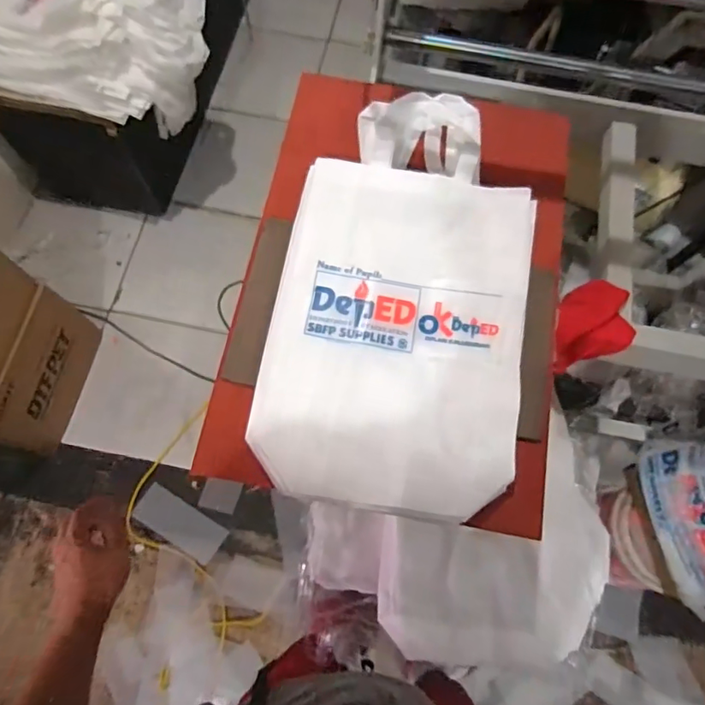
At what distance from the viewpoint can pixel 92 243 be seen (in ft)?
5.176

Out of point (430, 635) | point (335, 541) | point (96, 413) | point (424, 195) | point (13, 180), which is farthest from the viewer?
point (13, 180)

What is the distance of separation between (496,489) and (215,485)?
977mm

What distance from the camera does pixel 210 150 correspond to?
5.599 feet

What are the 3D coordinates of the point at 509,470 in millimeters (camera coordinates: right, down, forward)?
(170, 129, 551)

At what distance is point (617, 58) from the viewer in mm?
1218

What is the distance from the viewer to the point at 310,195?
658 mm

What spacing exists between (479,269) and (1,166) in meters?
1.558

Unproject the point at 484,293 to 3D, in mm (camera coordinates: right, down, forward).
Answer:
(163, -73, 625)

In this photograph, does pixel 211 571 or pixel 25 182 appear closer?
pixel 211 571

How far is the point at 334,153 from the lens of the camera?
2.356 ft

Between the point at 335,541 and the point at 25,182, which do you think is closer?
the point at 335,541

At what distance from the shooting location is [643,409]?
1.243m

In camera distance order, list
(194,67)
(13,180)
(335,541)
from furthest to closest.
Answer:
(13,180), (194,67), (335,541)

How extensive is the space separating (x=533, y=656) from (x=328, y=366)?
53.5cm

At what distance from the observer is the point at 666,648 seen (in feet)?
4.436

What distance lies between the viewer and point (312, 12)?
198.2 cm

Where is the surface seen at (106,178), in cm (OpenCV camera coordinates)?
(-75.0, -53.1, 154.9)

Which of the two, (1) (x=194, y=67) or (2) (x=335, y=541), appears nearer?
(2) (x=335, y=541)

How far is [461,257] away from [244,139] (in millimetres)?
1350

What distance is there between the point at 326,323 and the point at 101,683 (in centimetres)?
128.0

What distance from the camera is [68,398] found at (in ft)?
4.603

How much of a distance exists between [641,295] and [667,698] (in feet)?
3.499
